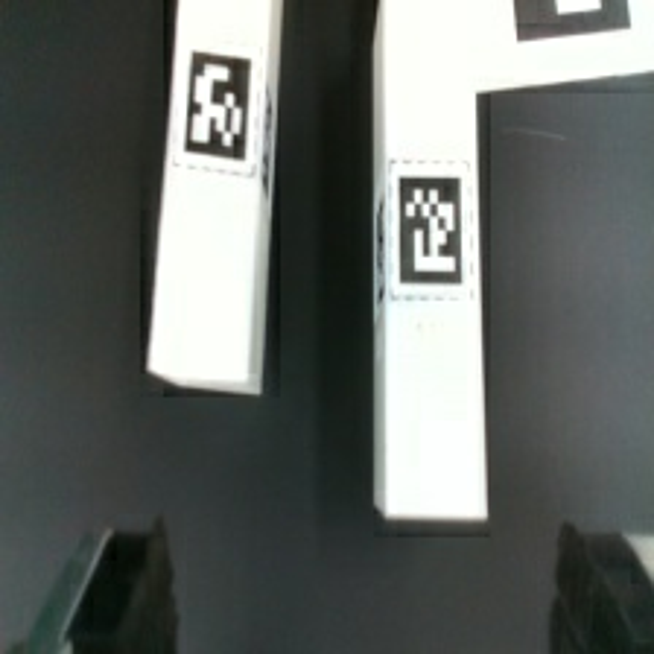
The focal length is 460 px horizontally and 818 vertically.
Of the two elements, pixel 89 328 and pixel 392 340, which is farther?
pixel 89 328

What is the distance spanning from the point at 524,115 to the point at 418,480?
100mm

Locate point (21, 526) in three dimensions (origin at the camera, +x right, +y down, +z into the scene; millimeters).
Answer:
(-112, 42, 167)

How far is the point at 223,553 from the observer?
0.166m

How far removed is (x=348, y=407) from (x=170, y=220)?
73mm

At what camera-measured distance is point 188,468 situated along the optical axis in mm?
169

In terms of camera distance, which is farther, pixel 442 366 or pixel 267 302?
pixel 267 302

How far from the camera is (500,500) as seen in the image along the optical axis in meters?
0.170

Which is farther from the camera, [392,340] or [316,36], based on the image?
[316,36]

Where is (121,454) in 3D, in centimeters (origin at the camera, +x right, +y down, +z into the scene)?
(-7.7, 2.7, 17.0)

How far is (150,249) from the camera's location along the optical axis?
17.8cm

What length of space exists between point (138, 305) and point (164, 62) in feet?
0.185

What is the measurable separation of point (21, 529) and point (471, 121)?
17.8 centimetres

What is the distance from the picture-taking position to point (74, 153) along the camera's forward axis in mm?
182

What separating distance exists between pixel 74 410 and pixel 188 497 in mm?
47

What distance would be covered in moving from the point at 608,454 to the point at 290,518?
0.119m

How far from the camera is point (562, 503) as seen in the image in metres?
0.170

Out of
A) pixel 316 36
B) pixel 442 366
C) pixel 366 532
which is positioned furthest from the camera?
pixel 316 36

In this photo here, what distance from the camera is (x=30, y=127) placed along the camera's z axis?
183 mm

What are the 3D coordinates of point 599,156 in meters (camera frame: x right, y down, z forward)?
(0.107, -0.037, 0.184)

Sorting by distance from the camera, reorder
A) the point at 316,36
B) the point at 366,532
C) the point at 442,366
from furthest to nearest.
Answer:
the point at 316,36, the point at 366,532, the point at 442,366

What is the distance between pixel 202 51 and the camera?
0.509 feet

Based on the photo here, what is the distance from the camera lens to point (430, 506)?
0.140m
